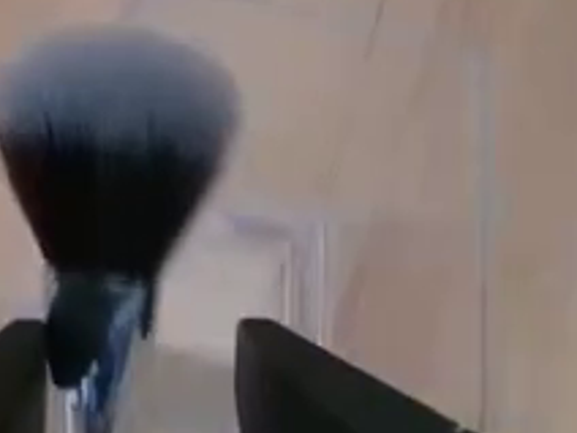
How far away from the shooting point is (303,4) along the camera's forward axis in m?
0.230

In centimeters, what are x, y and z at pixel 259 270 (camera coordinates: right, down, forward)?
(-0.7, 1.2, 20.5)

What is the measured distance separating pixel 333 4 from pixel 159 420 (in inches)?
4.45

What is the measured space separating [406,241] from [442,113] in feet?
0.114

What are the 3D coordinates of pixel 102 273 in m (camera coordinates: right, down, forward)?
(-0.020, 0.006, 0.095)

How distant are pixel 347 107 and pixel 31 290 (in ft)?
0.289

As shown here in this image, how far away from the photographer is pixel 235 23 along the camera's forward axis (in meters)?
0.224

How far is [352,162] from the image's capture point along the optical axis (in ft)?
0.718

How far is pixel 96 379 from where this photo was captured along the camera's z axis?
0.320 feet

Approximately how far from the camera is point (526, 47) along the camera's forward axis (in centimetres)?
24.0

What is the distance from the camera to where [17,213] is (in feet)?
0.643

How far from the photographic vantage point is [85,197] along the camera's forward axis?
91mm

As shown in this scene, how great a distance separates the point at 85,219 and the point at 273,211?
4.72 inches

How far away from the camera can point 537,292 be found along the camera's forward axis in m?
0.218

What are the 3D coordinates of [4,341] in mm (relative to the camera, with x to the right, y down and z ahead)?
(-31, 14, 93)

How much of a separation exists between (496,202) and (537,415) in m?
0.049

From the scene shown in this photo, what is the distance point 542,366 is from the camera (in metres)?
0.213
